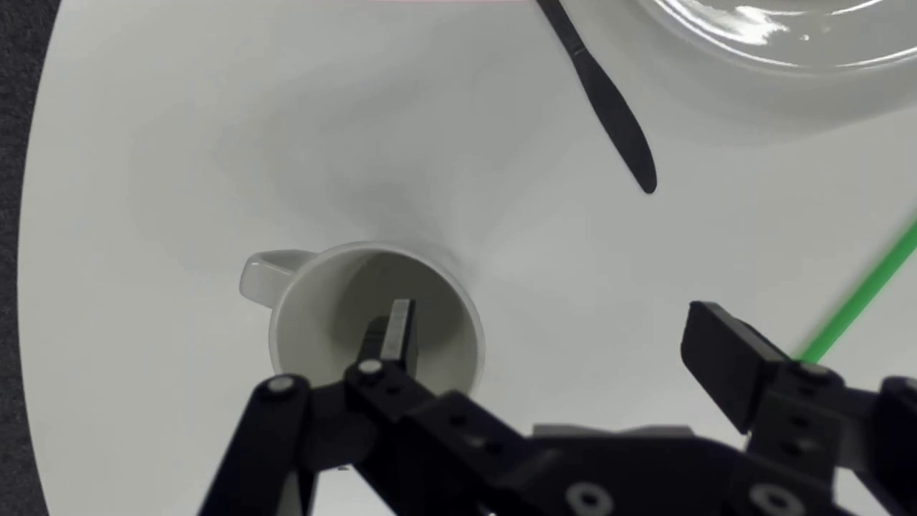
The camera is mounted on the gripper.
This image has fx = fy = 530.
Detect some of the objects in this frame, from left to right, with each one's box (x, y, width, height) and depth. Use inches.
black knife: [537, 0, 120, 194]; 11.4 in
green straw: [799, 219, 118, 144]; 11.7 in

